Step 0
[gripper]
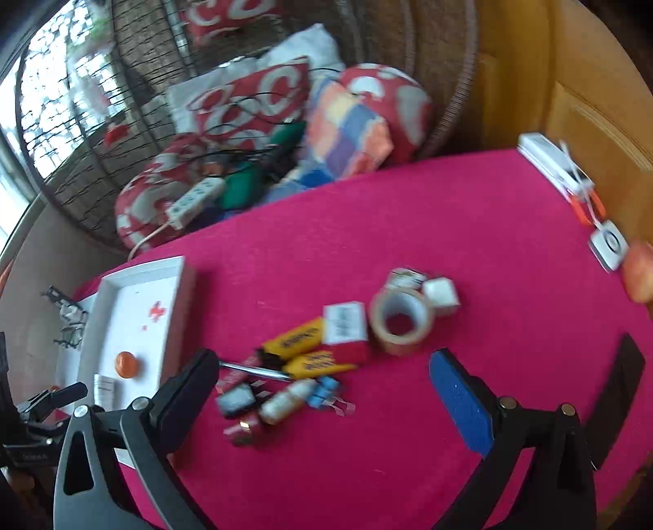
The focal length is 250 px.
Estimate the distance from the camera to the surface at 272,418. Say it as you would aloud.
Twenty centimetres
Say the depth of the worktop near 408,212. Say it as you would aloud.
Thirty centimetres
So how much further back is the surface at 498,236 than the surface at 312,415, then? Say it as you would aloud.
Four centimetres
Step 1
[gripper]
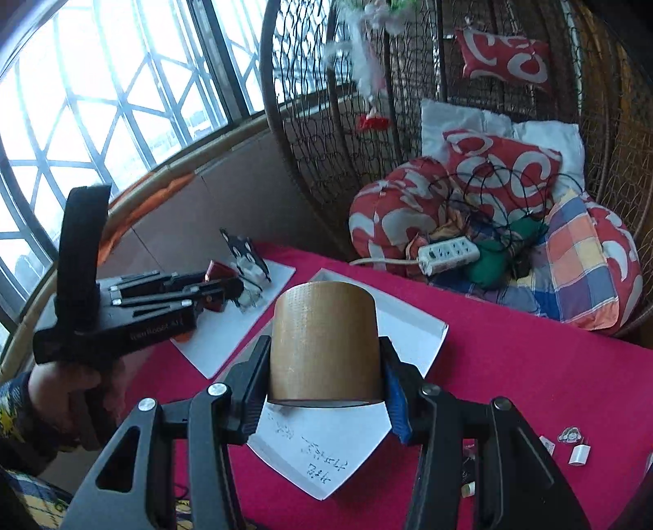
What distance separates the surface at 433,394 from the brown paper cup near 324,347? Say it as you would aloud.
Four centimetres
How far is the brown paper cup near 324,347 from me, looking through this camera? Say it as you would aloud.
Nine centimetres
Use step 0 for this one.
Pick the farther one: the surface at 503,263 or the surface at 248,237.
The surface at 248,237
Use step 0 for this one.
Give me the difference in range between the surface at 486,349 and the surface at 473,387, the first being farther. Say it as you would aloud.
Thirteen centimetres
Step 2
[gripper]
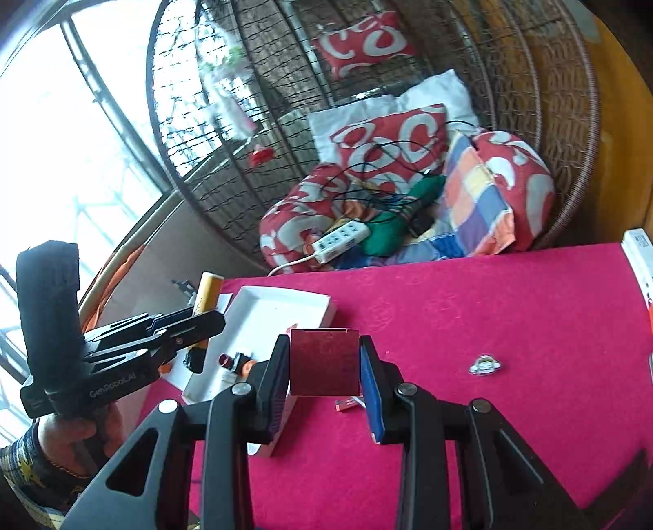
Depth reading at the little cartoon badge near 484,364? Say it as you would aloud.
Twenty-six centimetres
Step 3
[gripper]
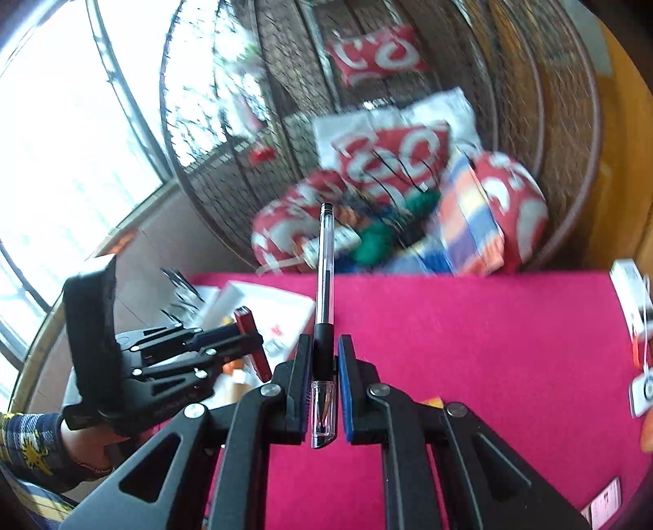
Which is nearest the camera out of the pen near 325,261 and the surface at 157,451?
The surface at 157,451
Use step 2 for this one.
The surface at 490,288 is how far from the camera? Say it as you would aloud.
Thirty-four centimetres
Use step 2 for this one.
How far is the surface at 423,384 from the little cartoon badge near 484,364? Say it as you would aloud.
Nine centimetres
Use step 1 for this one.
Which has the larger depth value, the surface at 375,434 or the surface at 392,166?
The surface at 392,166
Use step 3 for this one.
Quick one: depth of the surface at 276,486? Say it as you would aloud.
Twenty-six centimetres
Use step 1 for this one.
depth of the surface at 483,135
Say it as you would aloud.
Fifty-four centimetres
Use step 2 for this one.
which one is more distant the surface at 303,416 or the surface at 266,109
The surface at 266,109
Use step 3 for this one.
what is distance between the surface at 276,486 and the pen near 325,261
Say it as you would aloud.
Thirty-four centimetres
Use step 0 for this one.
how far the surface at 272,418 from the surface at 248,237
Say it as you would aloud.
Twenty-five centimetres
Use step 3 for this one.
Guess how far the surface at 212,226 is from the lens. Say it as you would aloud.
Sixty-one centimetres
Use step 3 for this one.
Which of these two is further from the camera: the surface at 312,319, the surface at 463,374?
The surface at 312,319
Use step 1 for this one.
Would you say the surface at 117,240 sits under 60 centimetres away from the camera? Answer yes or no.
Yes
